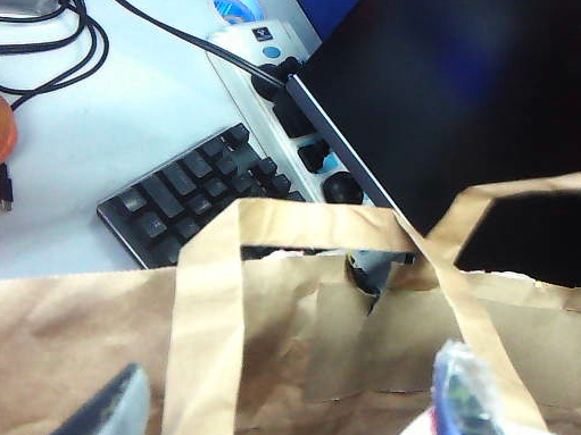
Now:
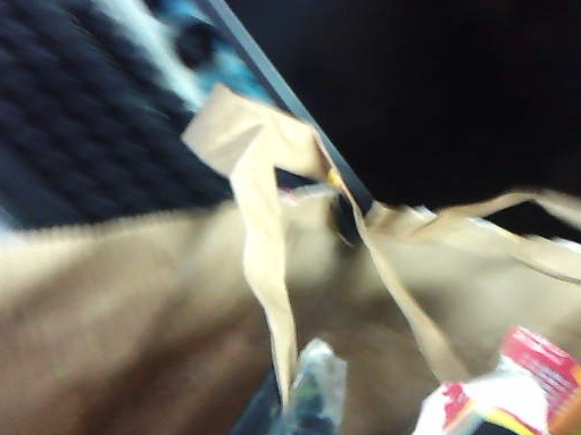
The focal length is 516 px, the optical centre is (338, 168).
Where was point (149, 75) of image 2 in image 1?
hidden
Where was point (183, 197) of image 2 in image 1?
hidden
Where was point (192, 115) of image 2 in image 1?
hidden
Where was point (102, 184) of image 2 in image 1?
hidden
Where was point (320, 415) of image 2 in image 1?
on the gripper
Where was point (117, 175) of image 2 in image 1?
hidden
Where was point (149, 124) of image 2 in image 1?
hidden
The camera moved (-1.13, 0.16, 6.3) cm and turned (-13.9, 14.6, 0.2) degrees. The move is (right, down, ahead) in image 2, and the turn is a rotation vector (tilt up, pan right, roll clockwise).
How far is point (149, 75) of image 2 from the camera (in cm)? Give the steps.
Match in image 1: hidden, so can't triangulate
Depth ≈ 36.5 cm
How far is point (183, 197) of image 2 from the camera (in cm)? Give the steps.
Match in image 1: hidden, so can't triangulate
Depth ≈ 36.1 cm
